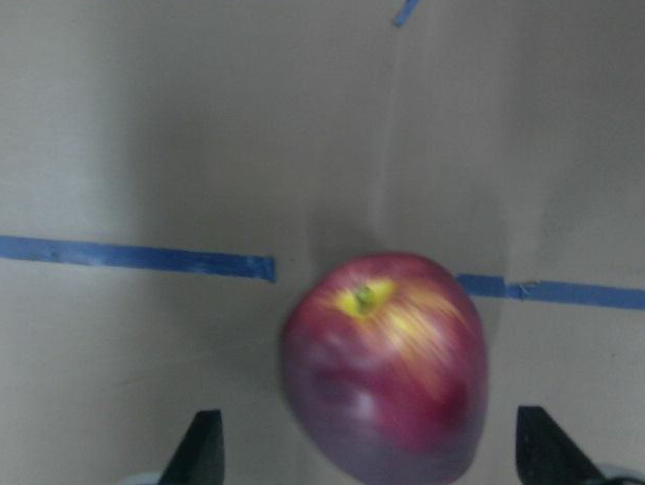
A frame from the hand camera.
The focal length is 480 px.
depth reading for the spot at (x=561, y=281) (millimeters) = 208
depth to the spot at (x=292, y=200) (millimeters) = 195
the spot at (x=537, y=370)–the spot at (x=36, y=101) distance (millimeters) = 240
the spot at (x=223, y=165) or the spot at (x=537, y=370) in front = spot at (x=223, y=165)
